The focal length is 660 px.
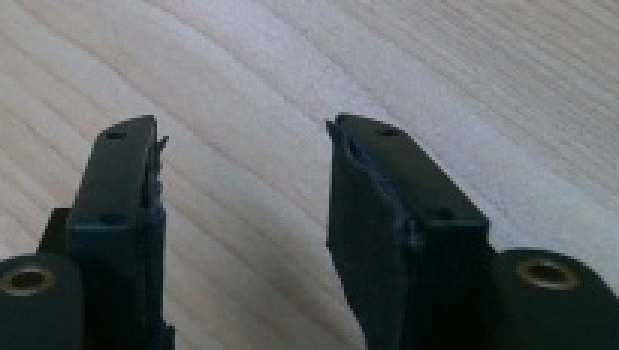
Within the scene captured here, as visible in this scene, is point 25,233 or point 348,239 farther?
point 25,233

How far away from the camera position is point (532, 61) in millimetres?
148

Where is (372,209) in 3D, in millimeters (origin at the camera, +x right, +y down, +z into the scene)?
(7, 4, 84)

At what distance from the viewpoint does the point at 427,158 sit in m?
0.087

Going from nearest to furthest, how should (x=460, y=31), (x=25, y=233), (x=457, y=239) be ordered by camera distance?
(x=457, y=239), (x=25, y=233), (x=460, y=31)

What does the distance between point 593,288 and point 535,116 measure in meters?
0.077

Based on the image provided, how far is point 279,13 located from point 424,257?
0.288 feet

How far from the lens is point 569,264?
77 mm

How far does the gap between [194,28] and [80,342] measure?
0.324 ft

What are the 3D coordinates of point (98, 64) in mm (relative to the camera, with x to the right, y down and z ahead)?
(-47, -24, 140)

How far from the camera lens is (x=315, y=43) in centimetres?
14.5

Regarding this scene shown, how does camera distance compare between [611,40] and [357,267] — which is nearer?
[357,267]

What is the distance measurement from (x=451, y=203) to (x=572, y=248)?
6.9cm

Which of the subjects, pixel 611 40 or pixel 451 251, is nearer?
pixel 451 251

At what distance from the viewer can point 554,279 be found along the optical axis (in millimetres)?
75

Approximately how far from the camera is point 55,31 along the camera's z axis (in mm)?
141

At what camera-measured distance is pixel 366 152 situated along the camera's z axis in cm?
8.8

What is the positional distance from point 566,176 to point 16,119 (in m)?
0.114

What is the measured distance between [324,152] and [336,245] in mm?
39

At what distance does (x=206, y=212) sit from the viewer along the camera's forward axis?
132 millimetres

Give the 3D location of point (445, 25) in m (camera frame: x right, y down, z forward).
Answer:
(0.029, -0.033, 0.149)

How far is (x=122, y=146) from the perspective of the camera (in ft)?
0.287

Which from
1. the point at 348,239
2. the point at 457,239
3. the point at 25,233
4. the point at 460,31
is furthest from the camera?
the point at 460,31
